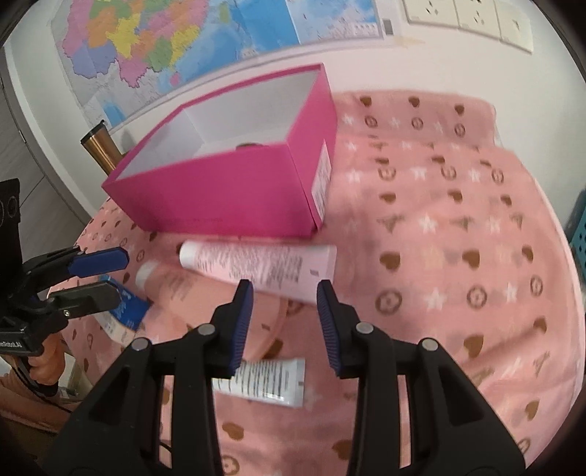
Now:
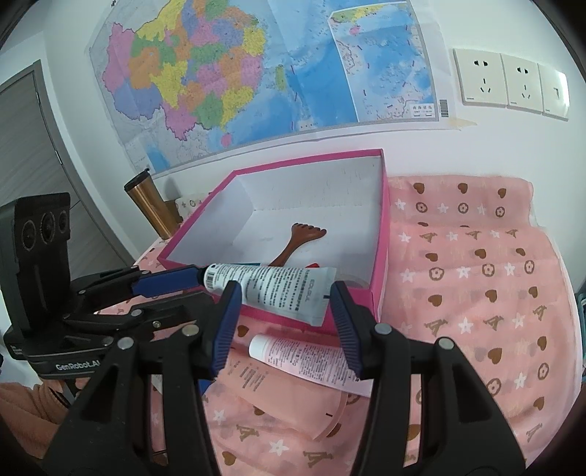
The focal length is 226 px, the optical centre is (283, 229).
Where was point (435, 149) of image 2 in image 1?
[381, 65]
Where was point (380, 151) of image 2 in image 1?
[320, 65]
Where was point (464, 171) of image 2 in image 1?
[416, 87]
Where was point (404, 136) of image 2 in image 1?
[348, 54]
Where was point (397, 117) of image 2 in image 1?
[339, 36]
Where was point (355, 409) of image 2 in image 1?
[298, 322]
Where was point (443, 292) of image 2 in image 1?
[397, 190]
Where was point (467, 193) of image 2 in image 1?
[420, 108]
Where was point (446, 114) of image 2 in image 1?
[390, 33]
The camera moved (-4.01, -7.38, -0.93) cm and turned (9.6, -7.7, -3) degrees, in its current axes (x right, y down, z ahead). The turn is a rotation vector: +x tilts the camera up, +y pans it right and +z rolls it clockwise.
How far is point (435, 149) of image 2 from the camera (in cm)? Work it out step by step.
Match in image 1: (381, 65)
Lens distortion: too large to triangulate
Depth by eye ~ 28.1 cm
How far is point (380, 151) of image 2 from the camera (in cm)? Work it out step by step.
Match in image 1: (320, 65)
Lens distortion: too large to triangulate
Depth by eye ~ 29.8 cm
